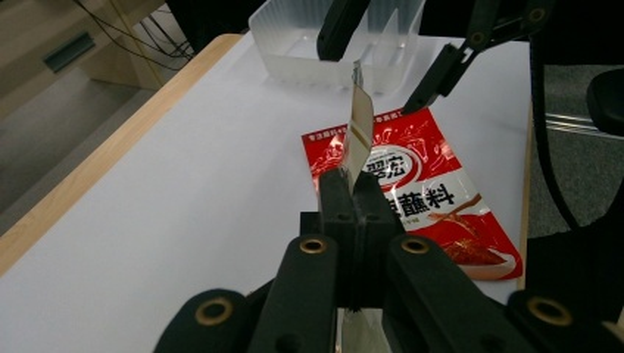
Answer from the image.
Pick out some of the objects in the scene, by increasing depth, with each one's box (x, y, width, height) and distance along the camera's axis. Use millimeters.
red snack packet: [302, 109, 220, 170], 341 mm
clear plastic tray: [249, 0, 175, 93], 550 mm

